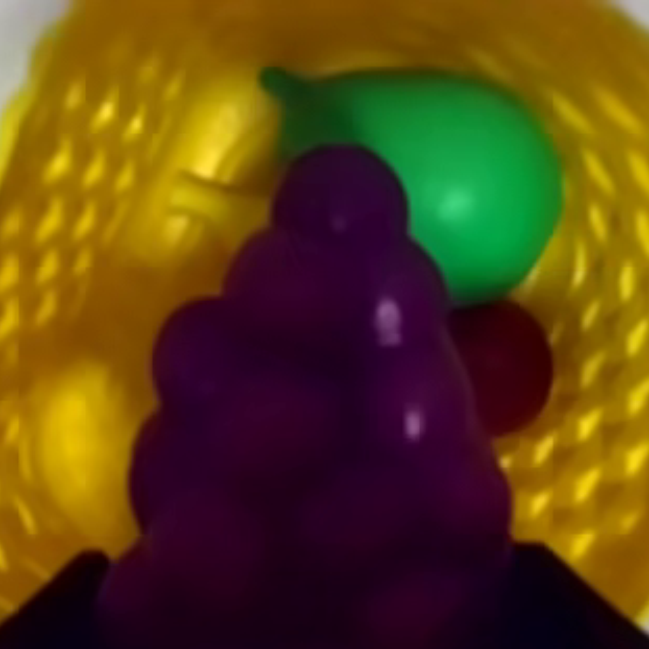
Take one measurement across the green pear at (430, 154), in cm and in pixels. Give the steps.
Actual size ≈ 6.9 cm
Edge pixels: (332, 75), (545, 247)
Size in the image = √((545 - 332)² + (247 - 75)²) = 274 px
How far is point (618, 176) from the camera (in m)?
0.199
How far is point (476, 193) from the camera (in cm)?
18.3
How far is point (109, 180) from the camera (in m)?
0.190
